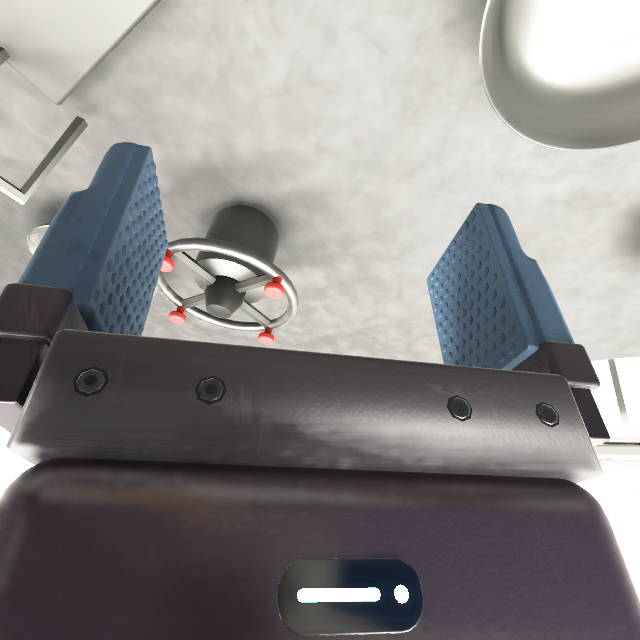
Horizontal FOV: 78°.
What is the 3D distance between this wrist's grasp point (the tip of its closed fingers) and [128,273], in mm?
58

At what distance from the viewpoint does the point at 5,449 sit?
2.181 metres

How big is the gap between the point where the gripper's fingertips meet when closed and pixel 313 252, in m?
0.541

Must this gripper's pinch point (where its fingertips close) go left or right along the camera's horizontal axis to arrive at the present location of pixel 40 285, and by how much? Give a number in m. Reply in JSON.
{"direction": "left", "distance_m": 0.050}

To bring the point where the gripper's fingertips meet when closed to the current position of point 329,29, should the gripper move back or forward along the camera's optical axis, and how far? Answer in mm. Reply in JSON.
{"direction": "forward", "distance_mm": 249}

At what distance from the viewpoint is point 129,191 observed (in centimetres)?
9.3

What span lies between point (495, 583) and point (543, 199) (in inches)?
21.68

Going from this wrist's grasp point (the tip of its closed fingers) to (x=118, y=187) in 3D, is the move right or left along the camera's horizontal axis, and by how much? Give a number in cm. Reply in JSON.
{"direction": "left", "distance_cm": 4.6}

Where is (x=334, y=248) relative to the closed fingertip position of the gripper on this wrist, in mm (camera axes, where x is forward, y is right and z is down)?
(517, 26, -87)

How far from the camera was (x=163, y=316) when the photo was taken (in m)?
0.959

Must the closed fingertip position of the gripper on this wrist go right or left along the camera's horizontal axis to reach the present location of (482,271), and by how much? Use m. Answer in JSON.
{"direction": "right", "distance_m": 0.049}

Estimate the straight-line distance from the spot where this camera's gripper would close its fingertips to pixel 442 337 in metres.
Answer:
0.057

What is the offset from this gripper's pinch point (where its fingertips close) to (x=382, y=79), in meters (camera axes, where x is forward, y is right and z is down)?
(0.280, 0.067, -0.220)

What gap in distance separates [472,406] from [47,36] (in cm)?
54.6

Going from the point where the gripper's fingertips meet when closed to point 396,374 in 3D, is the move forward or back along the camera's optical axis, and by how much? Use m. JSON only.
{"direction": "back", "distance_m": 0.056}

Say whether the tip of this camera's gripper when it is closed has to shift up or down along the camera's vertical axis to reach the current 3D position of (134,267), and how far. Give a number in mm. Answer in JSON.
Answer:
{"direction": "down", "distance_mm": 18}

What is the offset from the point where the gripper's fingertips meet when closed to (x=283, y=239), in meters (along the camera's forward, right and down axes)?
(0.518, -0.058, -0.102)

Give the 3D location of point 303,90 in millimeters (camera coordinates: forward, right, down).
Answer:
(431, -18, -253)

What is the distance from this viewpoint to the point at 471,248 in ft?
0.393

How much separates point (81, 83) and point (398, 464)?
588 mm
